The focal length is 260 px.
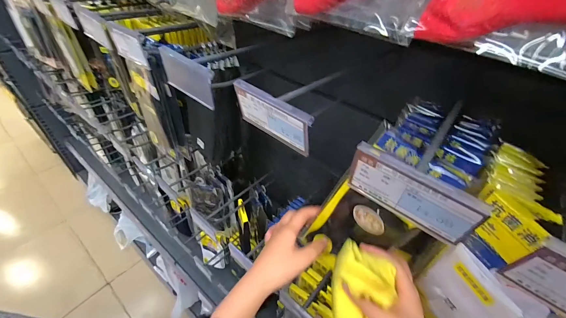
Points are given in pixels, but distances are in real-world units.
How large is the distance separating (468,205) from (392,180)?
0.042 meters

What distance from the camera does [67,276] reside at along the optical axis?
1.503 m

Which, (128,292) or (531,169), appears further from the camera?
(128,292)

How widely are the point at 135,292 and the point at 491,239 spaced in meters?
1.763

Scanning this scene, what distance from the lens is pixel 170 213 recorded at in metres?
1.104

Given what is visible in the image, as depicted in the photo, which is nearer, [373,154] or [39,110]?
[373,154]

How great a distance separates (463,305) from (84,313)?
1555mm

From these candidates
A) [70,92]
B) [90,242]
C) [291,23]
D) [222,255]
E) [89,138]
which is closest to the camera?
[291,23]

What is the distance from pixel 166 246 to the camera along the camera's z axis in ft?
3.654

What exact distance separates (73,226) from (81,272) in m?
0.375

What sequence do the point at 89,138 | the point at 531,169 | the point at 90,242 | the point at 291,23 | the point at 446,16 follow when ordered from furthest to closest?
the point at 90,242
the point at 89,138
the point at 531,169
the point at 291,23
the point at 446,16

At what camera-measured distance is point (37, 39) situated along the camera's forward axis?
869 mm

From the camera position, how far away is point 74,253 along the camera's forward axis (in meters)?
1.604

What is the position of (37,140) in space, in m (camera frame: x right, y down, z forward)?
(-1.991, -0.152, 2.102)

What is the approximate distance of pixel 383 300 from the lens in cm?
28.4

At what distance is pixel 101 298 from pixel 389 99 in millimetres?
1592

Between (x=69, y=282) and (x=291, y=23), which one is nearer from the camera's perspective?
(x=291, y=23)

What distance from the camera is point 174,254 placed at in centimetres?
110.2

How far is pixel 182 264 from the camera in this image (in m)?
1.094

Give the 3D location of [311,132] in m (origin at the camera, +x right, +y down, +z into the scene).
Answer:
(0.074, -0.069, 0.679)

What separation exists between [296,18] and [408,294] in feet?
1.049

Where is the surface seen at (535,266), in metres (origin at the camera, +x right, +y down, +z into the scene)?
(0.132, 0.056, 0.136)

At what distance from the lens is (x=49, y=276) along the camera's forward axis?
155.3 centimetres
